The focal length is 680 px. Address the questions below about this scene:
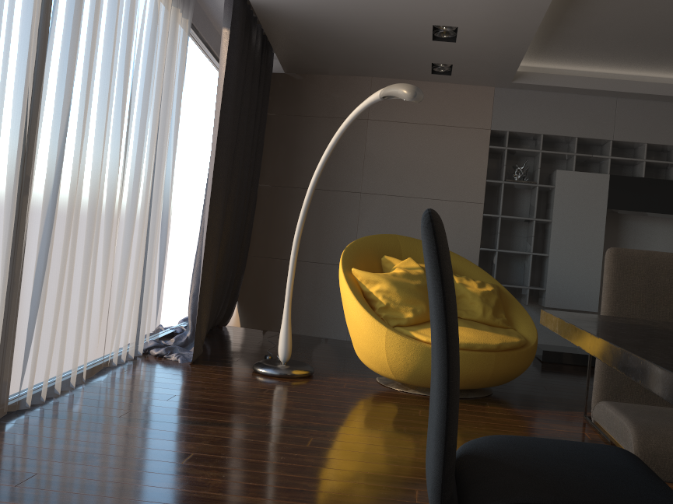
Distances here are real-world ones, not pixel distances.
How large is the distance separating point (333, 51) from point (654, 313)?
13.7 ft

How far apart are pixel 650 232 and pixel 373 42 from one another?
332cm

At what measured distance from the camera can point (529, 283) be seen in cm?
622

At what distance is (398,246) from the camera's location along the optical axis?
5.05 meters

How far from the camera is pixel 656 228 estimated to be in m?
6.43

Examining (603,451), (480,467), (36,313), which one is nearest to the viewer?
(480,467)

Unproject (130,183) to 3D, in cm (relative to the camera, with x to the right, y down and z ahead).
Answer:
(-124, -41, 426)

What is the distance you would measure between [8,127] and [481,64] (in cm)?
390

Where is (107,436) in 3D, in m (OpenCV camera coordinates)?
(-0.94, 0.76, 2.96)

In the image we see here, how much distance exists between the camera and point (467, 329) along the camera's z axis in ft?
14.2

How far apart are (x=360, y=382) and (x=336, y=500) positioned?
2.12 meters

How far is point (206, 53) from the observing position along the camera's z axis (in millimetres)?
6053

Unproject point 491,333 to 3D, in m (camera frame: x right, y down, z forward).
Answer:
(1.00, 0.53, 4.37)

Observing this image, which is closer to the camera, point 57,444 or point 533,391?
point 57,444

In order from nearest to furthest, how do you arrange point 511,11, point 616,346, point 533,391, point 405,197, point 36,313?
1. point 616,346
2. point 36,313
3. point 511,11
4. point 533,391
5. point 405,197

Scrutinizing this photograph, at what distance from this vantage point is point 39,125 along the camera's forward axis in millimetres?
3044

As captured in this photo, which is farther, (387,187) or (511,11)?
(387,187)

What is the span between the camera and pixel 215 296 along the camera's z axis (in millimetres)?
5610

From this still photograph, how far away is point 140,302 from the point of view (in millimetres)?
4745

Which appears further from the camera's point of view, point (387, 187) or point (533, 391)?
point (387, 187)

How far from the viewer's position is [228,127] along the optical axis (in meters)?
4.98

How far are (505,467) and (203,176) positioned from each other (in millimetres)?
5438

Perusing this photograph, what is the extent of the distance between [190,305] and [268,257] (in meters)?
1.94
